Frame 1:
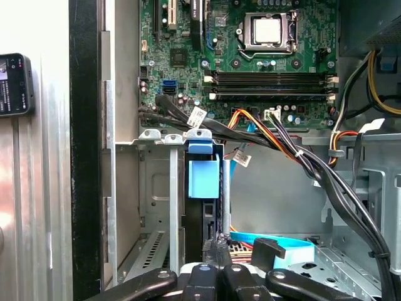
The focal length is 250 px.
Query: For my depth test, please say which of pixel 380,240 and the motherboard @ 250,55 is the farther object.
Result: the motherboard @ 250,55
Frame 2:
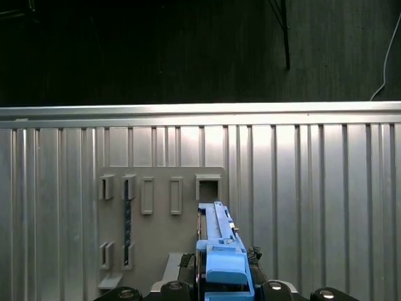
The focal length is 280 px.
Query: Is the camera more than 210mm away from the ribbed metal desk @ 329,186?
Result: yes
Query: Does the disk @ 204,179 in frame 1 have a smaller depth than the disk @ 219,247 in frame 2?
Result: no
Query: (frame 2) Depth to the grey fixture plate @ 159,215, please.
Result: 454mm
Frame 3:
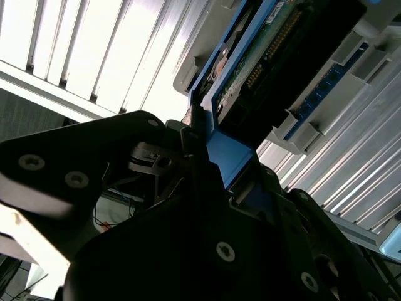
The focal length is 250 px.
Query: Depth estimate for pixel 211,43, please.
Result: 275mm
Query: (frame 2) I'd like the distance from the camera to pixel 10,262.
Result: 469mm
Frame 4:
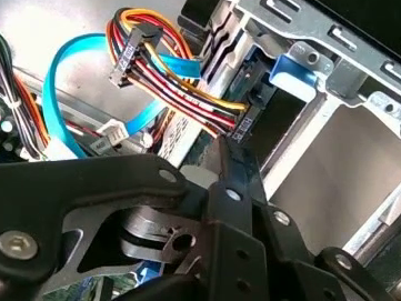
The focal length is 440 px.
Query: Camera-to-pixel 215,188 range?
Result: 126mm
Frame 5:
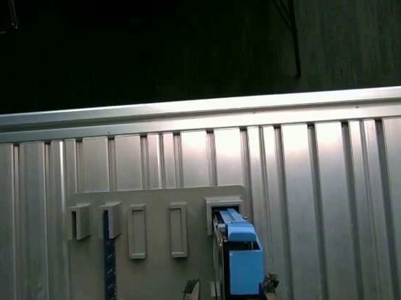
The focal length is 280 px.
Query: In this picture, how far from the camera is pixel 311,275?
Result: 318mm
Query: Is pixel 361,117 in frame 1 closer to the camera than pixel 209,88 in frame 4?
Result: no
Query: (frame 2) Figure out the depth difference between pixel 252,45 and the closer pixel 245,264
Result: 1130mm
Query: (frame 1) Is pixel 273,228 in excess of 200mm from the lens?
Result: yes
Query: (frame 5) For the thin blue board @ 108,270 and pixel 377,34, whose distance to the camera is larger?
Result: pixel 377,34
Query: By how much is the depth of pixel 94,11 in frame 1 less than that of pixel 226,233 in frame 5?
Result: 46mm
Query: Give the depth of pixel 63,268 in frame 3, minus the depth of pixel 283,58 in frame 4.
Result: -96mm
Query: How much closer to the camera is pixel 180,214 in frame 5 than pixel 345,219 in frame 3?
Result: 118mm
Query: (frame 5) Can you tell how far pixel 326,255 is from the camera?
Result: 319mm
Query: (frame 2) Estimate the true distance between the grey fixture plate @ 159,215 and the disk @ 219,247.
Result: 332mm
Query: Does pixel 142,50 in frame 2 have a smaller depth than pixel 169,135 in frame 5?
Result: no
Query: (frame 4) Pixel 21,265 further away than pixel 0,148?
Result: no
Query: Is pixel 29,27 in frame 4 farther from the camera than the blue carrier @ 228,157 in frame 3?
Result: yes
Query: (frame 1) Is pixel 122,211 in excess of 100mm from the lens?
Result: yes
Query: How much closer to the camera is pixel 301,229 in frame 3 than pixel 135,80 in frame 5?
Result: 1033mm
